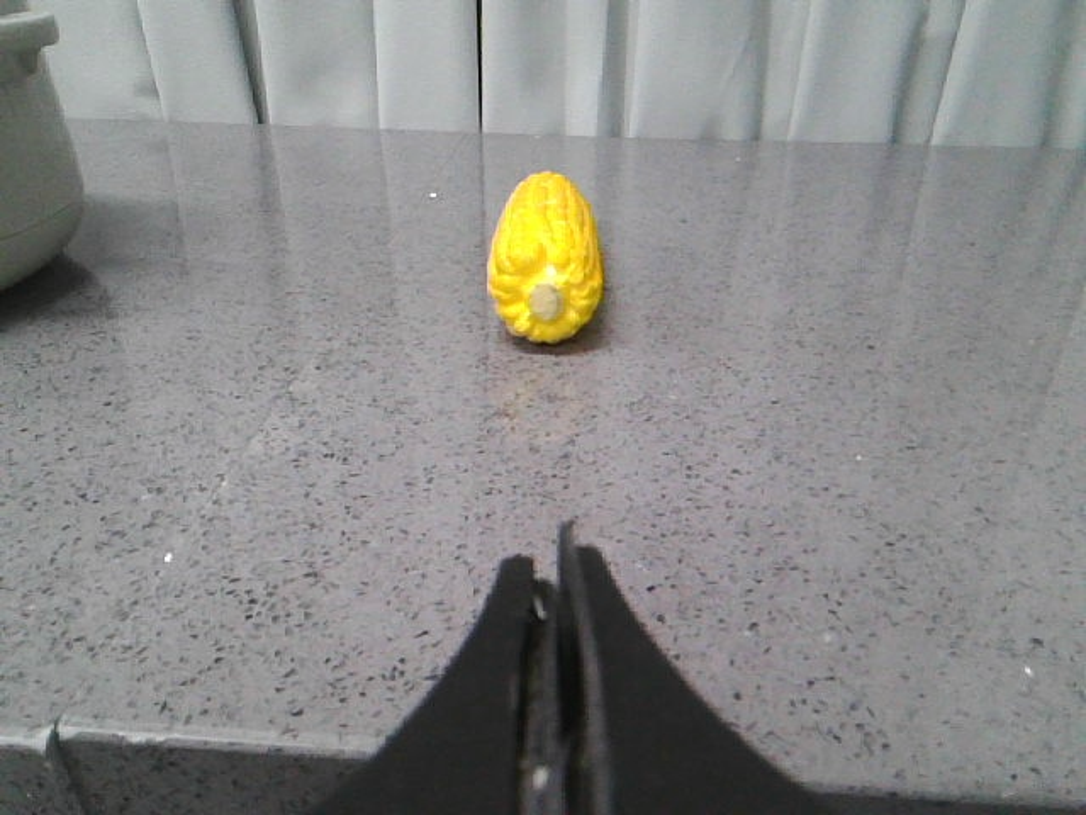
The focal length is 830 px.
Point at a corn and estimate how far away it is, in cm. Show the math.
Pixel: (545, 258)
Edge pixels: (489, 258), (603, 258)
Size in the image = 603 - 489 = 114 px
Actual size ≈ 4.9 cm
Distance from the camera = focal length × actual size / size in the image = 830 × 4.9 / 114 = 35.7 cm
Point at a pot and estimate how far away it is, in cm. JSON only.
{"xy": [29, 151], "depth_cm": 36.4}
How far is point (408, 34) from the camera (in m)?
0.70
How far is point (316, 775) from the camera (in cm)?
18.4
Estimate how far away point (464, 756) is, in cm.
6.9
